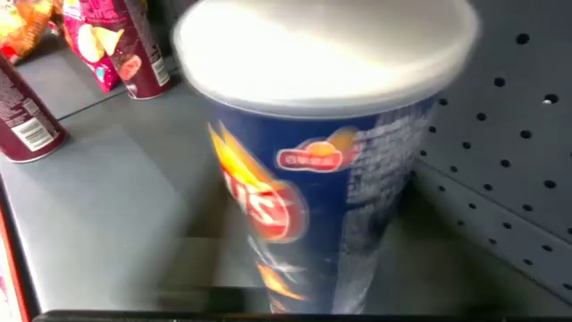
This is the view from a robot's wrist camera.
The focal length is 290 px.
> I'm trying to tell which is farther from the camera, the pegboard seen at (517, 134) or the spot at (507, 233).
spot at (507, 233)
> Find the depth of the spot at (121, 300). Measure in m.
0.232
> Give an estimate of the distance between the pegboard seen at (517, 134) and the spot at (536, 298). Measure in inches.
5.1
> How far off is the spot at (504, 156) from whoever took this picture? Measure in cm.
19.7
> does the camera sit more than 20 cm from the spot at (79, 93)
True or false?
true
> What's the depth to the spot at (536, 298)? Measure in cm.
21.9
